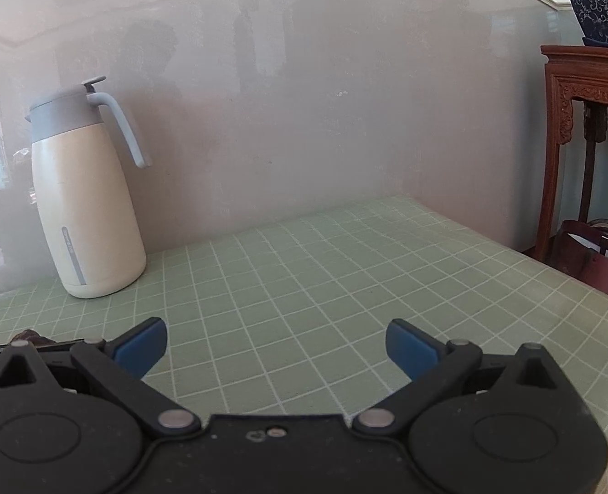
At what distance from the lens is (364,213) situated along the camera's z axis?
0.538 metres

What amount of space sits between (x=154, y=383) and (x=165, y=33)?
0.457 meters

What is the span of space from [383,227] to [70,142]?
427 millimetres

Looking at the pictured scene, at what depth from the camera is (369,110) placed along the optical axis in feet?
1.809

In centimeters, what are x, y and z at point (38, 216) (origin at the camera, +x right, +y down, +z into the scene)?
(-41.0, -4.6, 40.6)

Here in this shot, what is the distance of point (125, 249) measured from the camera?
377 mm

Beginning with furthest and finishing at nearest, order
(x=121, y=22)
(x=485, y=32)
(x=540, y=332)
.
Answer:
1. (x=485, y=32)
2. (x=121, y=22)
3. (x=540, y=332)

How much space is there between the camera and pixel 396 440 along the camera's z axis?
5.3 centimetres

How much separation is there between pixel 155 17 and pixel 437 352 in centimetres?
52.8

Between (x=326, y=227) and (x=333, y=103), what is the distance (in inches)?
8.22

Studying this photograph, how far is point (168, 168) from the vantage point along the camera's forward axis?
0.462 meters

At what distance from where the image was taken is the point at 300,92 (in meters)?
0.499

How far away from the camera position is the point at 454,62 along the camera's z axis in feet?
1.916

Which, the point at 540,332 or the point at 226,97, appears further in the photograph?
the point at 226,97

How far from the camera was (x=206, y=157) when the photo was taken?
47.8cm

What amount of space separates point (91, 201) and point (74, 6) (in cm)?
31.9

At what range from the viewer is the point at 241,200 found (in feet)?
1.709

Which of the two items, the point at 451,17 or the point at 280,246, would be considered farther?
the point at 451,17

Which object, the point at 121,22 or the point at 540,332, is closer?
the point at 540,332

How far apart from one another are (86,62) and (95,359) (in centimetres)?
49.0

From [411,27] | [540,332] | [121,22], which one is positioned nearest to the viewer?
[540,332]

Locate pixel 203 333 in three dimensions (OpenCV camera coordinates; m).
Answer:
(-0.092, 0.081, 0.298)

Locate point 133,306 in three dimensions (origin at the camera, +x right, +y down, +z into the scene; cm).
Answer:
(-19.0, 6.9, 34.4)
